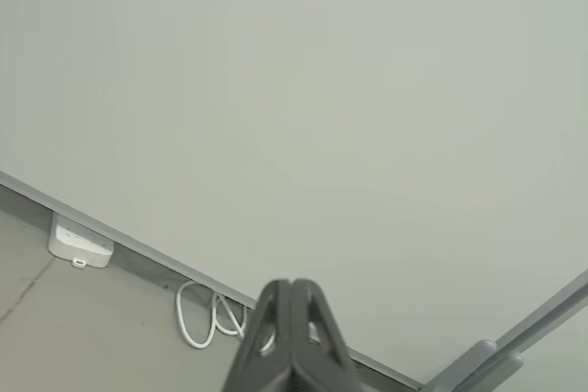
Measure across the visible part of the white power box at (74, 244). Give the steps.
Real span ≈ 9.6 cm
Edges: (50, 232), (108, 261)
Apparent span = √((108 - 50)² + (261 - 232)²) = 65 px
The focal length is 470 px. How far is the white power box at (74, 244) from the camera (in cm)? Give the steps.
Distance from the camera = focal length × real span / apparent span = 470 × 9.6 / 65 = 69.4 cm
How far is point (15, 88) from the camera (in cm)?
61.1
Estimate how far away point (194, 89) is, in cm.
61.3
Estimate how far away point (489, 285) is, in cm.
79.9
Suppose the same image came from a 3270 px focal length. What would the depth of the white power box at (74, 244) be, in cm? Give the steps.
Distance from the camera = focal length × real span / apparent span = 3270 × 9.6 / 65 = 483.0 cm
